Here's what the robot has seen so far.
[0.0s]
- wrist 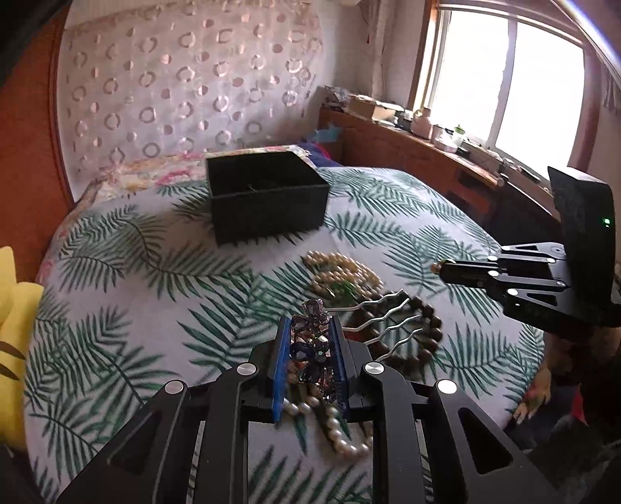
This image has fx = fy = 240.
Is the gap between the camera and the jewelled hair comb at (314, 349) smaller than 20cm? Yes.
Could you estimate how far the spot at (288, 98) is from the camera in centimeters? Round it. ~177cm.
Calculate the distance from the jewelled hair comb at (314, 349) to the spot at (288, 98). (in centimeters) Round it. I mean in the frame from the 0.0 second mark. ~226cm.
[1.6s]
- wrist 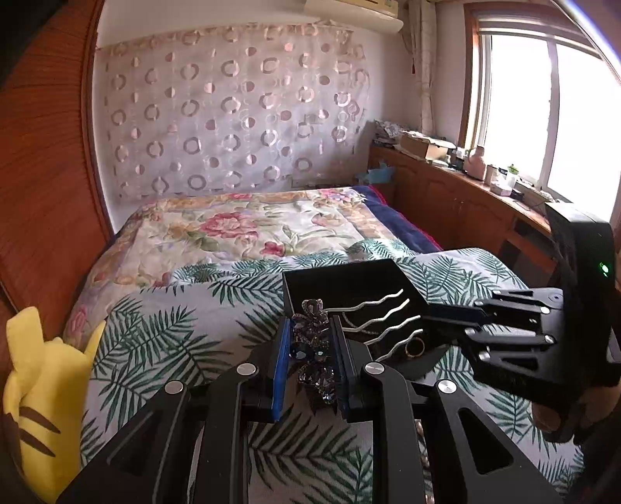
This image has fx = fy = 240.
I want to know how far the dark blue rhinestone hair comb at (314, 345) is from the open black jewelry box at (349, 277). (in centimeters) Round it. ~15cm.
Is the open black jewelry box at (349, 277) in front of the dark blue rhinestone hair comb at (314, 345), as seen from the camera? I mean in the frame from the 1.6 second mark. No.
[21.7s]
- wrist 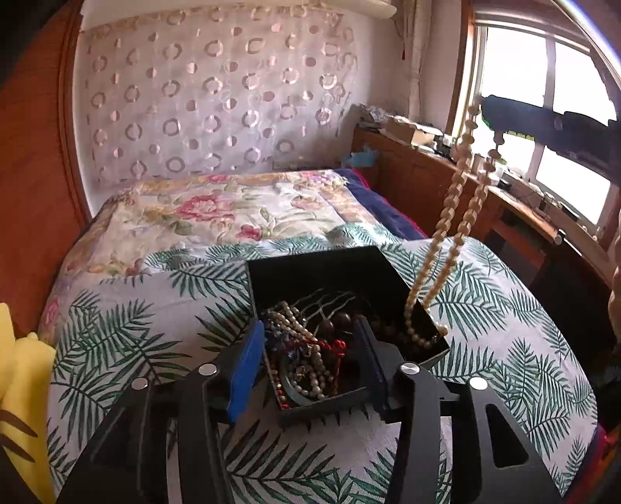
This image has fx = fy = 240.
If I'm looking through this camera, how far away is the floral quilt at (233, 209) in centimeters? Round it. ~94cm.
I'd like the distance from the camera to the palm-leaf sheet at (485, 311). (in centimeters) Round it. ~25cm.
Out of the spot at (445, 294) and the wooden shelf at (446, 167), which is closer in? The spot at (445, 294).
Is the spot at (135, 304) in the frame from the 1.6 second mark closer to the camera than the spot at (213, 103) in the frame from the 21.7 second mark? Yes.
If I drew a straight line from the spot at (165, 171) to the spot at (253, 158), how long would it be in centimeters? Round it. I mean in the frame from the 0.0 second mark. ~106cm.
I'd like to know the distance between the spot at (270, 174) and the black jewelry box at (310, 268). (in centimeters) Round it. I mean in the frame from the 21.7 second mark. ~116cm.
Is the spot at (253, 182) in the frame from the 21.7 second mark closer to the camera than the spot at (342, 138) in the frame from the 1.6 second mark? Yes.
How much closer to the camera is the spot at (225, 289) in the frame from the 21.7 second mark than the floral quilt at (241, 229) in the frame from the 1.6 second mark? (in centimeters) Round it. 75cm.
